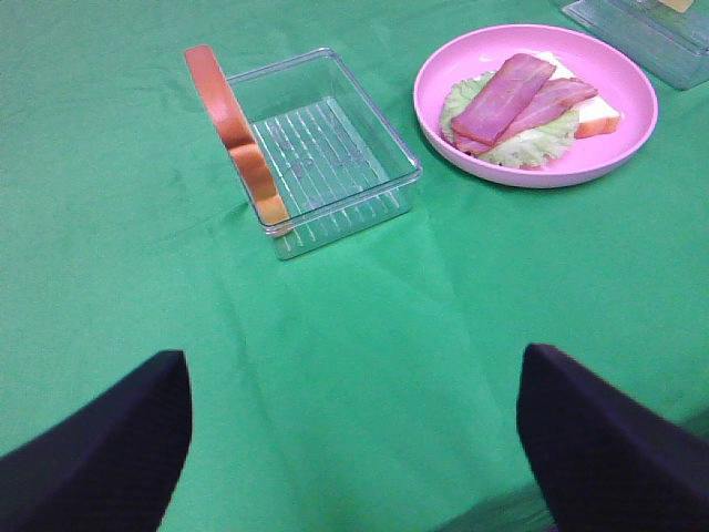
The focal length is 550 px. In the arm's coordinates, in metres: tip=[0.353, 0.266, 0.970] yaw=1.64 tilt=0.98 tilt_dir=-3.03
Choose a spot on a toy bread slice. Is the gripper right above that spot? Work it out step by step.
Toy bread slice: pixel (233, 126)
Where the gripper would land: below the picture
Error right in the picture: about -0.085 m
Error up in the picture: about 0.228 m
Picture right, in the arm's axes = (cos(yaw), sin(yaw)) = (cos(1.64), sin(1.64)) = (-0.069, 0.998)
Picture up, in the arm's axes = (-sin(yaw), cos(yaw)) = (-0.998, -0.069)
Move = error right * picture right + error up * picture up = -0.085 * (-0.069, 0.998) + 0.228 * (-0.998, -0.069) = (-0.222, -0.101) m
Target = tip + move = (0.353, 0.266) + (-0.222, -0.101) = (0.131, 0.165) m
Distance to move = sqrt((-0.222)^2 + (-0.101)^2) = 0.244 m
Lined up (within 0.02 m)? 0.244 >= 0.02, so no
